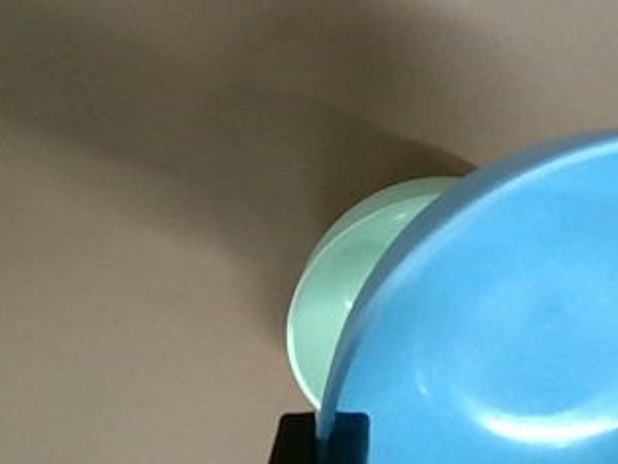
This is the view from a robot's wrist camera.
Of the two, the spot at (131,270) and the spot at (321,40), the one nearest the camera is the spot at (321,40).
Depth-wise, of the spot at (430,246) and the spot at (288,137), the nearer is the spot at (430,246).
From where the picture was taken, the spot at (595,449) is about 7.7 inches away.
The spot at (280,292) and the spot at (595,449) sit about 8.1 inches from each other.
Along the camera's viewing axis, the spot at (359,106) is 13.0 inches out.
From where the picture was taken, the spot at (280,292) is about 14.9 inches away.
